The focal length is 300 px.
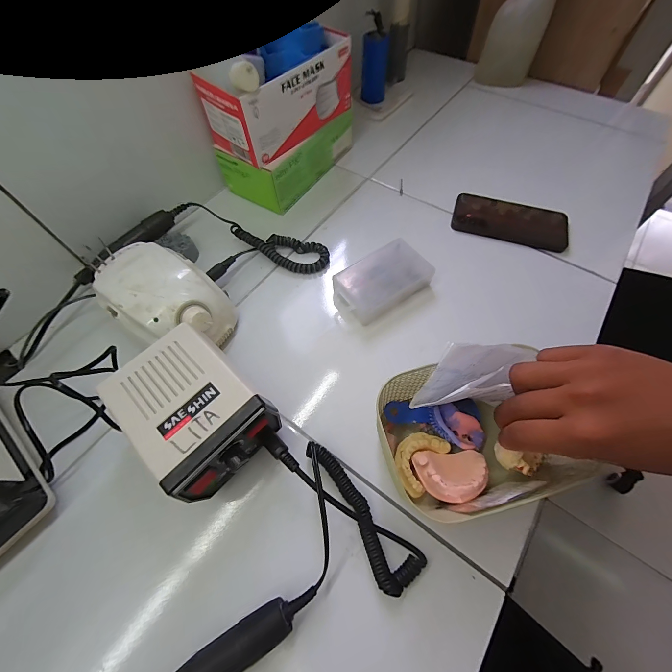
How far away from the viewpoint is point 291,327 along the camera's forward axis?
0.937 m

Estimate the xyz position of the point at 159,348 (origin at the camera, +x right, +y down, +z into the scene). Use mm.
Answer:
(-166, 11, 285)

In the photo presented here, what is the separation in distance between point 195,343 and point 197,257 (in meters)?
0.222

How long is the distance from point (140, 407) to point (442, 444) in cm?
27.8

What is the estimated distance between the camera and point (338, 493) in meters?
0.291

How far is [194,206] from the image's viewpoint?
0.453 m

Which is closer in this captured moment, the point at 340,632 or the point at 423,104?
the point at 340,632

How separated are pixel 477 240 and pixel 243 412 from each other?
41.1cm

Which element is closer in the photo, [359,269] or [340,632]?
[340,632]

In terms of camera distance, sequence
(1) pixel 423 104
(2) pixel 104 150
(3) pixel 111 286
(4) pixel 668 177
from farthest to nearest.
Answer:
(4) pixel 668 177 > (1) pixel 423 104 > (2) pixel 104 150 > (3) pixel 111 286

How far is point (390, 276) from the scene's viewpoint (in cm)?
39.1

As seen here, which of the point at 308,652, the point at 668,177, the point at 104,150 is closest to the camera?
the point at 308,652

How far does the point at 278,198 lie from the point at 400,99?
395mm

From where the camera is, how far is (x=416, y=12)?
709mm

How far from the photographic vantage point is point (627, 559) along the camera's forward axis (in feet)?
3.048

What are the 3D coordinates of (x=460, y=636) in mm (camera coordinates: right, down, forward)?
(101, 246, 248)

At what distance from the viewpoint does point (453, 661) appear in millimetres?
242

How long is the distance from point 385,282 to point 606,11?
2.318 ft

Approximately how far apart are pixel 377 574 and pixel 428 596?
46 mm

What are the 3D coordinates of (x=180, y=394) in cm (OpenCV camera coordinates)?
(-13.5, 5.1, 26.2)

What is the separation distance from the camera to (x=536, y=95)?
623 mm

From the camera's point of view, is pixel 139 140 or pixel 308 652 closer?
pixel 308 652

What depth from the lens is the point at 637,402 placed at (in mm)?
178
